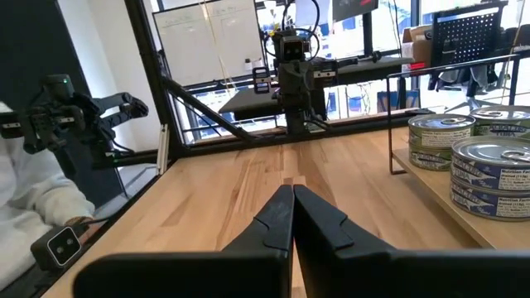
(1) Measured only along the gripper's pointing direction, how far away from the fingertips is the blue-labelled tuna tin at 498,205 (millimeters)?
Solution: 139 millimeters
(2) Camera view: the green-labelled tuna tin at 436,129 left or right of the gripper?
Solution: Right
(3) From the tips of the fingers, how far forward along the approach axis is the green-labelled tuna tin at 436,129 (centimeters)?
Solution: 26.9 centimeters
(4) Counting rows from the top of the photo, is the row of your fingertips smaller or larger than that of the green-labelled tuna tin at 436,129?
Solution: Larger
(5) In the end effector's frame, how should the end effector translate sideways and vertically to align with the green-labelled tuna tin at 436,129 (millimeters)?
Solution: 223 millimeters right, 51 millimeters down
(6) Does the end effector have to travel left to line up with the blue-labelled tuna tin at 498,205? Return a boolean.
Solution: False
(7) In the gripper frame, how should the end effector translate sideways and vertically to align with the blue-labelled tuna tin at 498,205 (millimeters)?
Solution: 220 millimeters right, 93 millimeters down
